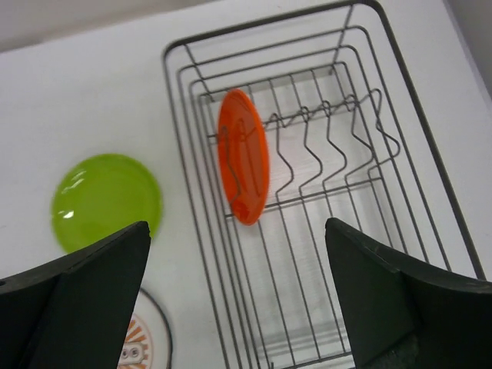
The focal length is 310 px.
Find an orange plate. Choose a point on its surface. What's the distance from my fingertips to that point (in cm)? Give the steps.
Where the fingertips would meet: at (236, 225), depth ~ 14.9 cm
Orange plate: at (243, 157), depth ~ 32.1 cm
Forward = object depth - fingertip depth = 32.1 - 14.9 = 17.2 cm
Right of the fingertips ~ 0.1 cm
Down from the fingertips ~ -5.0 cm
Total distance = sqrt(forward**2 + right**2 + down**2) = sqrt(17.2**2 + 0.1**2 + (-5.0)**2) = 17.9 cm
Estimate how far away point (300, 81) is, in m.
0.441
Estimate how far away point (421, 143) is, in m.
0.416
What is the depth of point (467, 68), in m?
0.434
